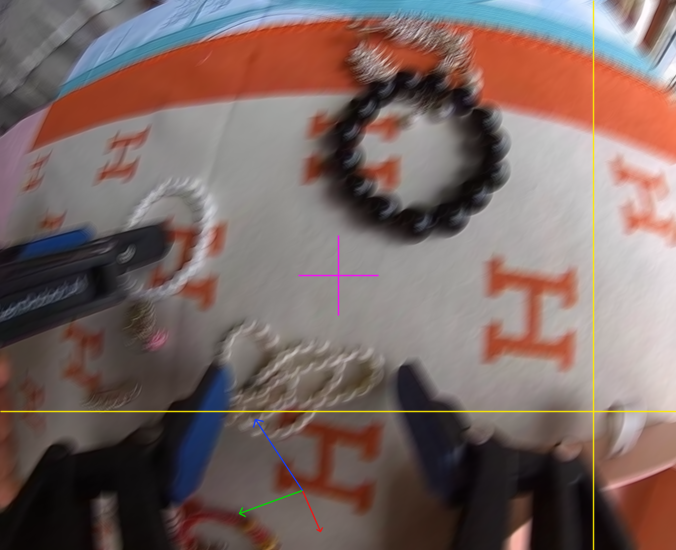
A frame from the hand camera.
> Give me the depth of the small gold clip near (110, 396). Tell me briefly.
I'd estimate 15.2 cm.
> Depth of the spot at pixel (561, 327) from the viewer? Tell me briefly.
The depth is 12.0 cm.
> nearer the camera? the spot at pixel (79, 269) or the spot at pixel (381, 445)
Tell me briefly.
I'd say the spot at pixel (79, 269).
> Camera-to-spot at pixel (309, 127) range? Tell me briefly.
That's 16.3 cm.
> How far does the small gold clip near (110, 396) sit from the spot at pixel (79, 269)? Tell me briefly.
They're about 11.2 cm apart.
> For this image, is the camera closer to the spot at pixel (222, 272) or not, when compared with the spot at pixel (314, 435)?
No.
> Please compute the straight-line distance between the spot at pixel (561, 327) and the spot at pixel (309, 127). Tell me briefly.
My estimate is 15.9 cm.
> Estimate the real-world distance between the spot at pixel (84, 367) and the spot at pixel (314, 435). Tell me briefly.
About 16.1 cm, straight-line.
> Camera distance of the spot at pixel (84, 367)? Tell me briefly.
16.2 cm or so.
